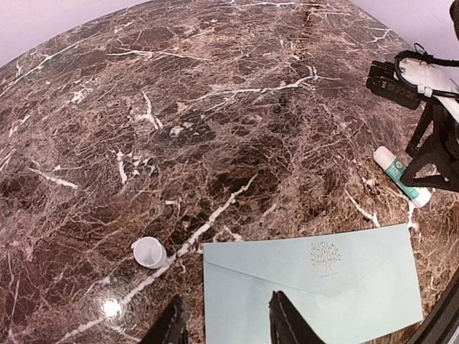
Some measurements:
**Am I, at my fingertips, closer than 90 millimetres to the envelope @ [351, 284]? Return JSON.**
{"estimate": false}

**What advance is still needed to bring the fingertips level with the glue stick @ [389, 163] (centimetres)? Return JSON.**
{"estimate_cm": 15.9}

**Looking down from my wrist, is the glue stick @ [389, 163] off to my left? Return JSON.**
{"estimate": false}

